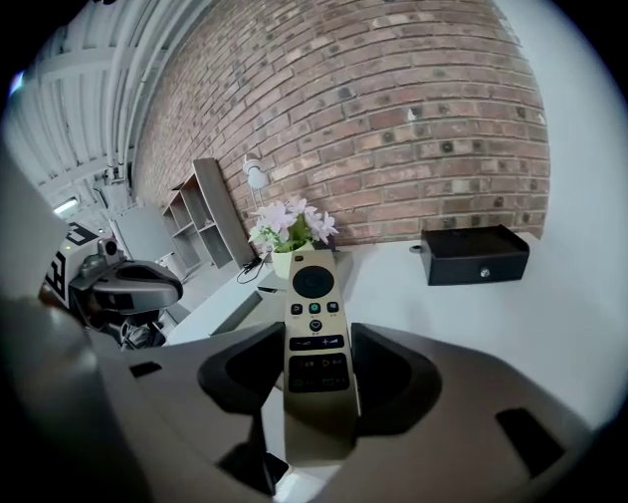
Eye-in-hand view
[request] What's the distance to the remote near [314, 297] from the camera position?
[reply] 11 centimeters, roughly.
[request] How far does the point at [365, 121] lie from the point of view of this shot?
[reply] It's about 36 centimeters away.
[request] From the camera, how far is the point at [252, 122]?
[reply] That's 49 centimeters.
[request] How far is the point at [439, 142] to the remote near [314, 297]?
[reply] It's about 54 centimeters.
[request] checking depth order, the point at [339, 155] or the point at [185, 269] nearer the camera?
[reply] The point at [339, 155] is nearer the lens.
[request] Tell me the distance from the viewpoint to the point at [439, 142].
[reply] About 30 centimeters.
